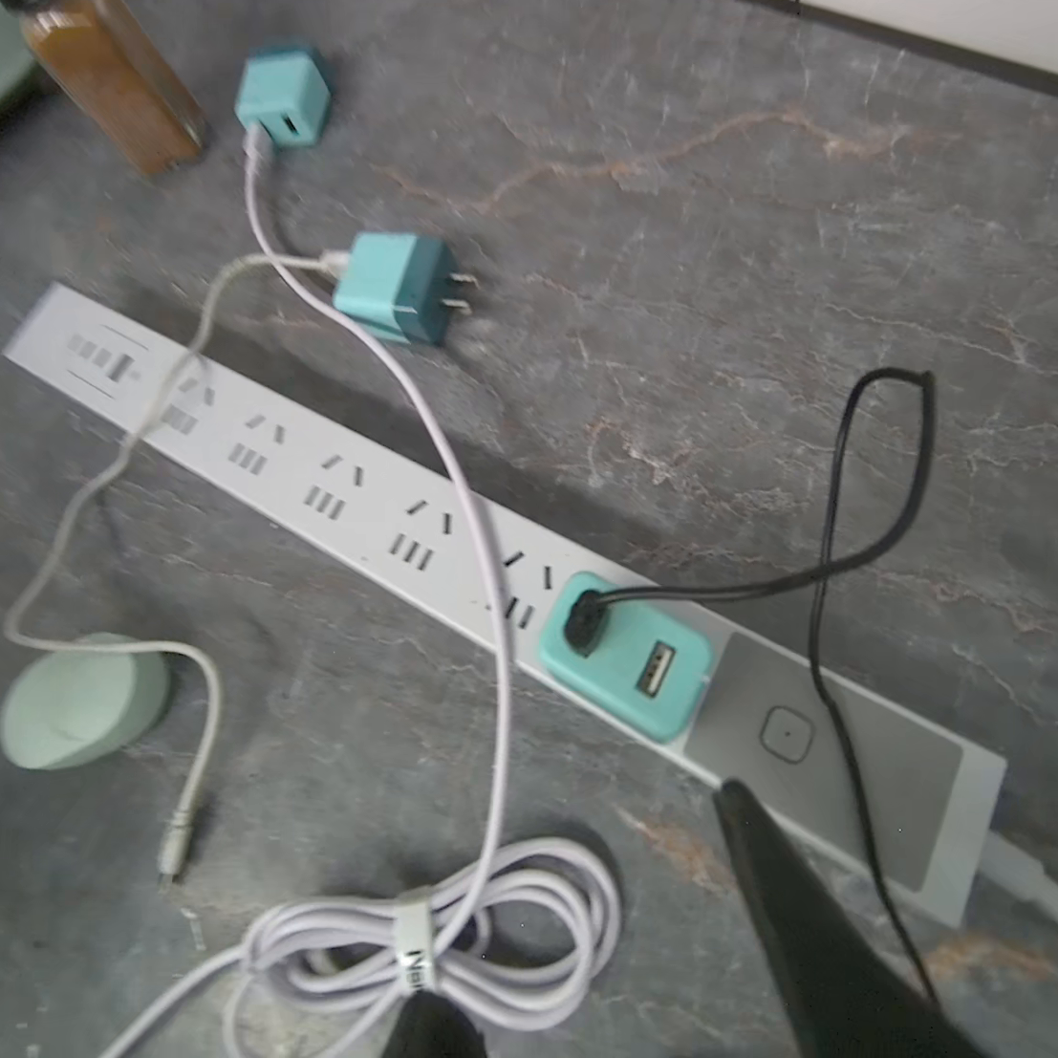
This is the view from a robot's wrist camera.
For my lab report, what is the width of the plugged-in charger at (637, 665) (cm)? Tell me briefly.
It's about 3.1 centimeters across.

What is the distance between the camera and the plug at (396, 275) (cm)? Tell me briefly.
I'd estimate 23.7 centimeters.

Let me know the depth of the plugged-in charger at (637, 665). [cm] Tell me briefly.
Somewhere near 17.5 centimeters.

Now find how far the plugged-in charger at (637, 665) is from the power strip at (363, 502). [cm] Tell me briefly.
Best guess: 11.3 centimeters.

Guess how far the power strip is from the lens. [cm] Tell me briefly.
Looks like 23.2 centimeters.

